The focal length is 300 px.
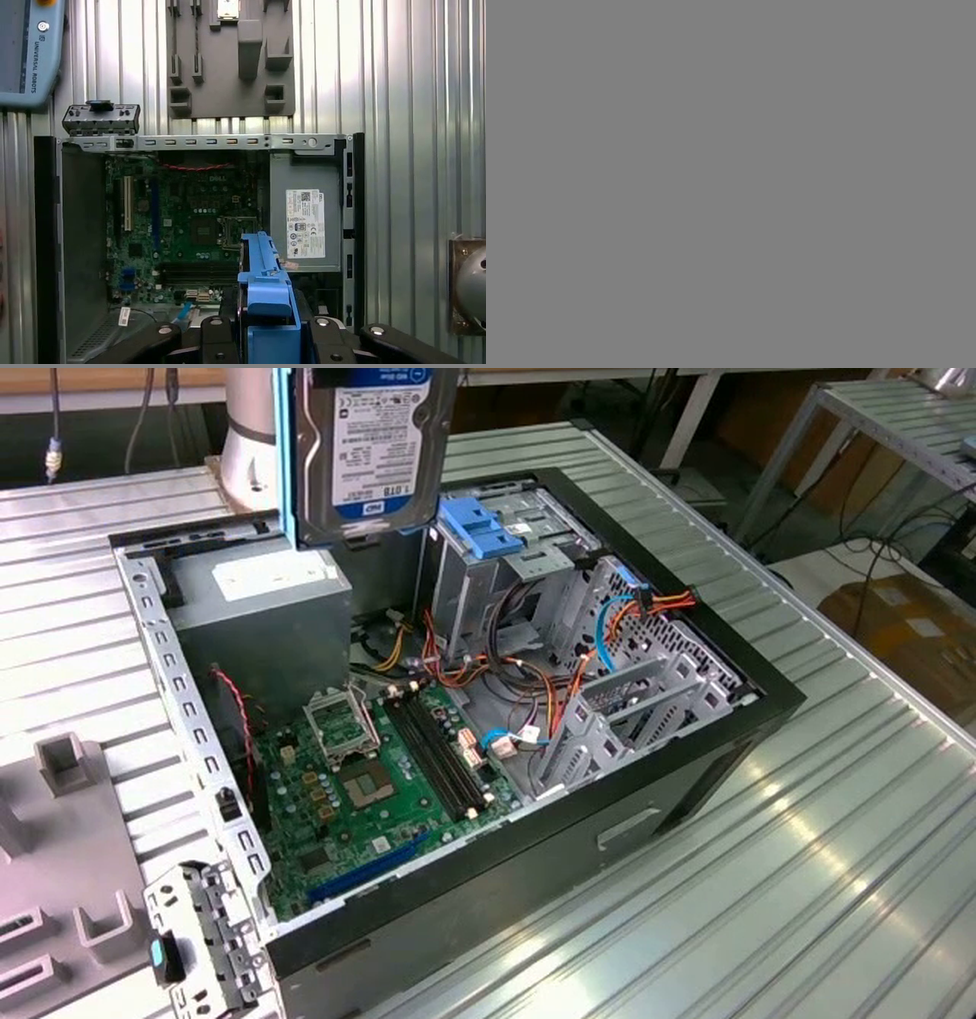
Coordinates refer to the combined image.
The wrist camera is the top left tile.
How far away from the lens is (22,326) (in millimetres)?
503

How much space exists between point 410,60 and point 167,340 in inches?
21.86

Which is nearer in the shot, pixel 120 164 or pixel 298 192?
pixel 298 192

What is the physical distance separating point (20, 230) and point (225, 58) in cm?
44.6

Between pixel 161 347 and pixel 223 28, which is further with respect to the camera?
pixel 223 28

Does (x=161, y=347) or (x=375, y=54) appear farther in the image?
(x=375, y=54)

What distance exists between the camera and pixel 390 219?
491mm

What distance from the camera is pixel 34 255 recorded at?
1.641ft

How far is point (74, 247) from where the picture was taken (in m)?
0.362

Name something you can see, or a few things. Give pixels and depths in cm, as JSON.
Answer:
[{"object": "blue rail", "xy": [265, 291], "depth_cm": 12.5}]

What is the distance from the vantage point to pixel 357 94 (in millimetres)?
490

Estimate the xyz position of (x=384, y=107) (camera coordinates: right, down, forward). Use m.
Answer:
(0.232, -0.130, 0.490)

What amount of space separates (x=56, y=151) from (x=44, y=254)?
0.114 meters

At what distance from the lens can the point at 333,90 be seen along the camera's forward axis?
1.608ft

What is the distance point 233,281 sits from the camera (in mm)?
476

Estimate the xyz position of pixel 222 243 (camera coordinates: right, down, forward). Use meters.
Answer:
(-0.033, 0.091, 0.478)

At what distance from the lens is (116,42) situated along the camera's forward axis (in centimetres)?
49.1

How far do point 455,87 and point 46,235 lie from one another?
2.056 feet
